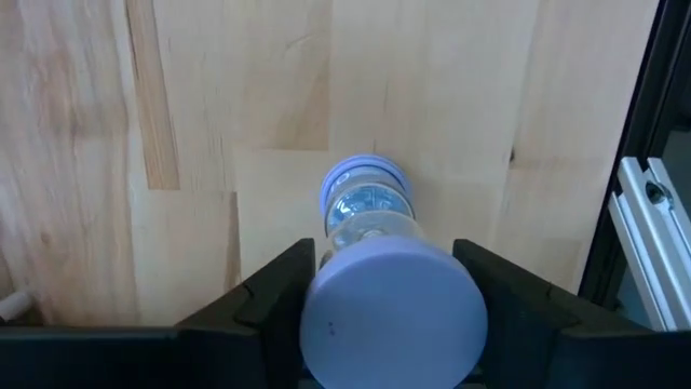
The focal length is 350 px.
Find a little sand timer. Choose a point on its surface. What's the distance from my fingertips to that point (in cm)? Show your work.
Where the fingertips would meet: at (380, 258), depth ≈ 11.0 cm
Little sand timer: at (394, 313), depth ≈ 7.6 cm
Forward = object depth - fingertip depth = 7.6 - 11.0 = -3.4 cm
Right of the fingertips ≈ 0.0 cm
Down from the fingertips ≈ 0.6 cm
Total distance = sqrt(forward^2 + right^2 + down^2) = sqrt((-3.4)^2 + 0.0^2 + 0.6^2) = 3.5 cm
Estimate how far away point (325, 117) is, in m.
0.161
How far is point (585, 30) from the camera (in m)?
0.150
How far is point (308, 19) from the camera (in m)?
0.148
